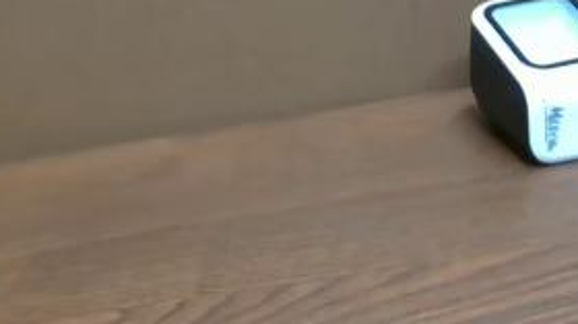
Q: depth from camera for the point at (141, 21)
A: About 57.5 centimeters.
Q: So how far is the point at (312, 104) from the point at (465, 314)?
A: About 30.4 centimeters.
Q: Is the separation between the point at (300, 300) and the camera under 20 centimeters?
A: No.
